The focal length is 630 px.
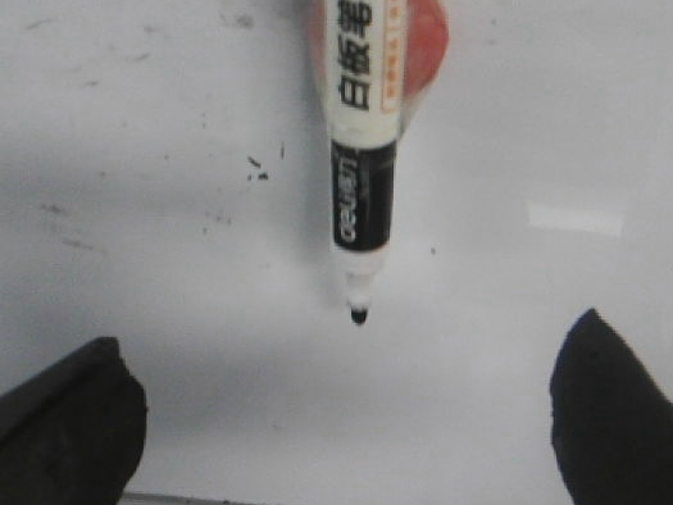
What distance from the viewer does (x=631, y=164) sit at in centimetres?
15.6

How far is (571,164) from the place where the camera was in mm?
158

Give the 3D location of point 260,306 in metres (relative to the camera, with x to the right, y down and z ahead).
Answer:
(-0.024, 0.017, 0.201)

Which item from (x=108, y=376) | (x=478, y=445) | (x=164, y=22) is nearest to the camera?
(x=108, y=376)

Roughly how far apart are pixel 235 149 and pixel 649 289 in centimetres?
12.2

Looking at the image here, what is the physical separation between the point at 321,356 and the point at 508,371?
0.061 metres

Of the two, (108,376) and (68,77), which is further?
(68,77)

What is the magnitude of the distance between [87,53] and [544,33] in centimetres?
10.5

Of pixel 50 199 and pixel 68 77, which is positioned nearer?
pixel 68 77

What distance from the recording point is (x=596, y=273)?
0.177 metres

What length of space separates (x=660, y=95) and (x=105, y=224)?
5.91 inches

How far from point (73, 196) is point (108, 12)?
2.25 inches

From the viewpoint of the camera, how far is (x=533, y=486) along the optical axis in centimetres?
24.1

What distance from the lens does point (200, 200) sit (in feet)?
0.577

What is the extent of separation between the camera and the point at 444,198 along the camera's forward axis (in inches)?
6.65

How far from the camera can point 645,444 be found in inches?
3.17

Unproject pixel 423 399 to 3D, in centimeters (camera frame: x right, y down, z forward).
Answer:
(3.0, 5.1, 21.7)

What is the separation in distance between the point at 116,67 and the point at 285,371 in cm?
11.2

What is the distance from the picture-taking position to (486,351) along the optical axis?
20.0 centimetres

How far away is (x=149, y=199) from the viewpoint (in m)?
0.177

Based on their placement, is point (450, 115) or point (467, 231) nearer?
point (450, 115)

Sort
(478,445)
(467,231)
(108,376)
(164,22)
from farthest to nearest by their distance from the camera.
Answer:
1. (478,445)
2. (467,231)
3. (164,22)
4. (108,376)

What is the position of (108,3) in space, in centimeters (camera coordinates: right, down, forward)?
(-5.1, -5.6, 14.2)
